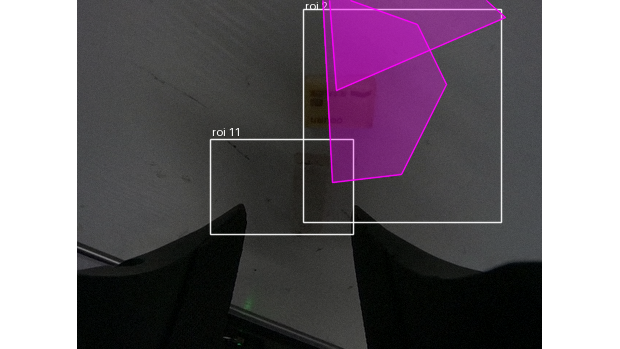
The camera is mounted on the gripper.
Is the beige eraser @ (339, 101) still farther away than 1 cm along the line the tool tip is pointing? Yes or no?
yes
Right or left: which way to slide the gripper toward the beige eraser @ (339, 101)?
right
